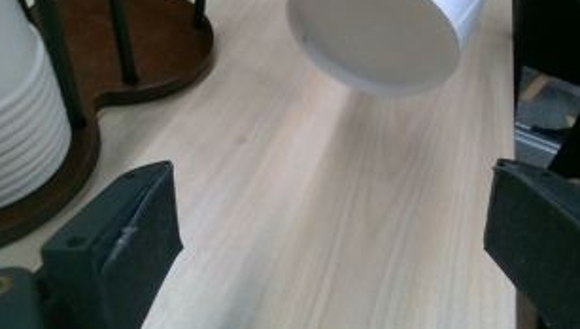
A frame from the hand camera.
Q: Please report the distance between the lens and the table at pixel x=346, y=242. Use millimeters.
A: 187 millimeters
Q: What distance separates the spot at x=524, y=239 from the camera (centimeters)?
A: 8 centimeters
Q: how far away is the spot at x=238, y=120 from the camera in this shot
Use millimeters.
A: 224 millimeters
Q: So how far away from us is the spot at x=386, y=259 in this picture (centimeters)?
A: 19 centimeters
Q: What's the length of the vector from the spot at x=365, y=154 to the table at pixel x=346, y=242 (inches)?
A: 2 inches
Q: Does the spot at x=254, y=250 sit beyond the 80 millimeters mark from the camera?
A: Yes
